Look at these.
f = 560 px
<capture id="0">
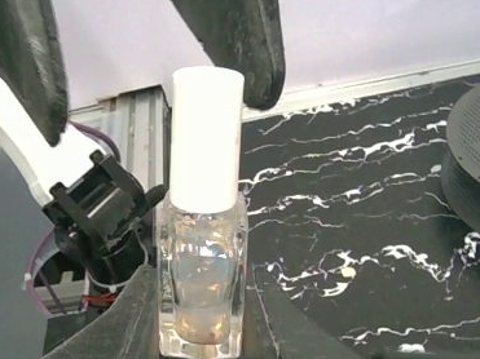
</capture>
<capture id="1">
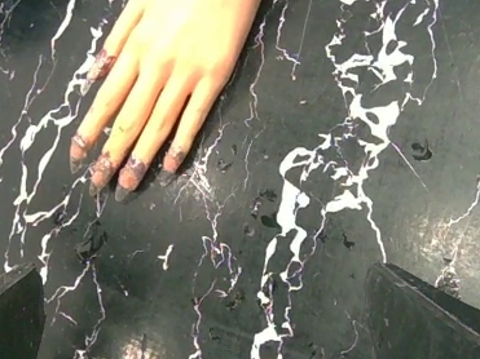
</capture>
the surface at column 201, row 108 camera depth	0.352 meters
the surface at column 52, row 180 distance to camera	0.403 meters
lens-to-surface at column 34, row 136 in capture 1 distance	0.423 meters
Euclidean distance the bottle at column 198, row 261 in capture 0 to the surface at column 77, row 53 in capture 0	0.707 meters
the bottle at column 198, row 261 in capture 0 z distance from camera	0.125 meters
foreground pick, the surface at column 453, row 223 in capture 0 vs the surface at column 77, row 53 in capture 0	the surface at column 453, row 223 in capture 0
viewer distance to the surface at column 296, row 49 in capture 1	0.349 meters
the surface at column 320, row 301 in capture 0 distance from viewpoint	0.532 meters
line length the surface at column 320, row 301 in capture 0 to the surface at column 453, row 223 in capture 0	0.160 meters
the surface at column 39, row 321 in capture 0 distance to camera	0.565 meters
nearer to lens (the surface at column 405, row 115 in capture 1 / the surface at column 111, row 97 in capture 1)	the surface at column 405, row 115 in capture 1
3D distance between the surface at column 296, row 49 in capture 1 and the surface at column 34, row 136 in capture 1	0.211 meters
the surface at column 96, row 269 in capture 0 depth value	0.532 meters
